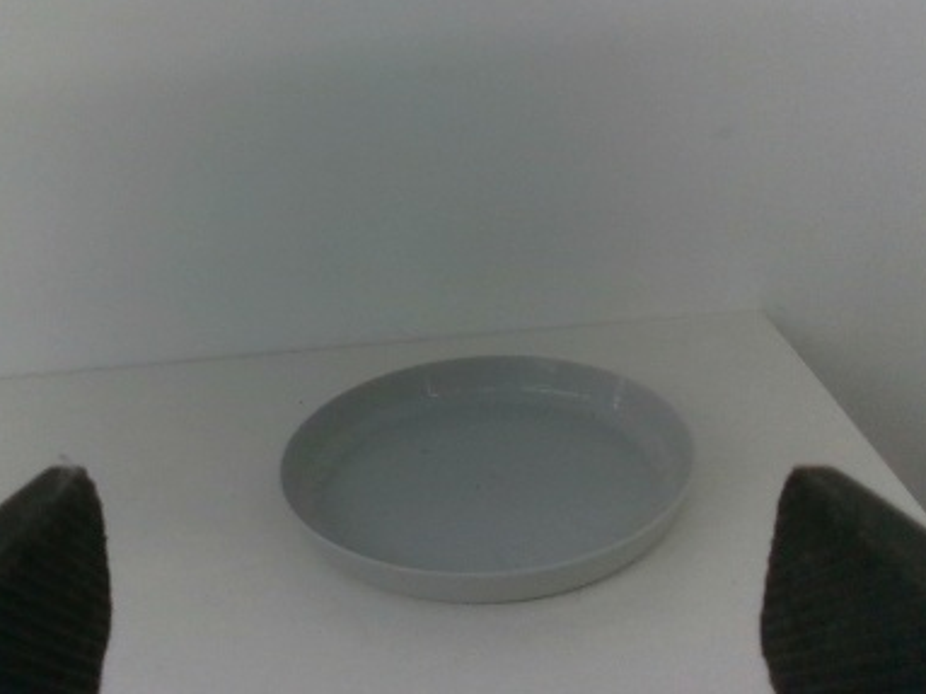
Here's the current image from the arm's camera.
In the left-right direction, how far is the light grey bowl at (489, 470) from the fingers in centimeters?
Answer: right 4.6
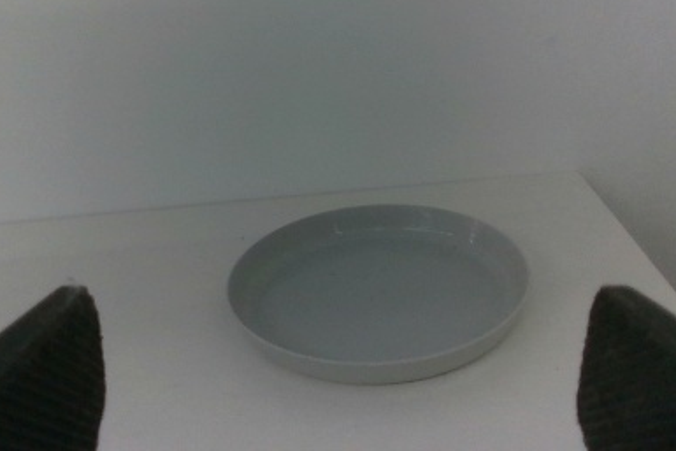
In the left-right direction, how far is the grey bowl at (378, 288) from the fingers in centimeters?
Answer: right 4.5
